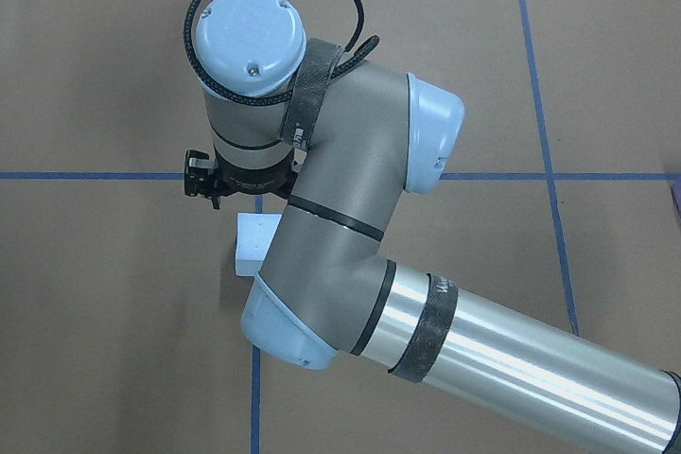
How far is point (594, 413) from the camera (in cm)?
45.0
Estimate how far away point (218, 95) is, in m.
0.471
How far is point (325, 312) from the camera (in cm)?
45.9
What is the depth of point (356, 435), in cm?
78.2
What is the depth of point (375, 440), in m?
0.781
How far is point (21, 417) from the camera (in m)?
0.783
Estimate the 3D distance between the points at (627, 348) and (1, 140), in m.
0.865
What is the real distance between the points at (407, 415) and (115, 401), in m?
0.349
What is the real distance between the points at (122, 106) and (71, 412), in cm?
42.6
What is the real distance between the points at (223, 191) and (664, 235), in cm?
60.2
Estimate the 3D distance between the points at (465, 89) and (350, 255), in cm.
59.1
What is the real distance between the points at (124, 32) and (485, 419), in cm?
73.4
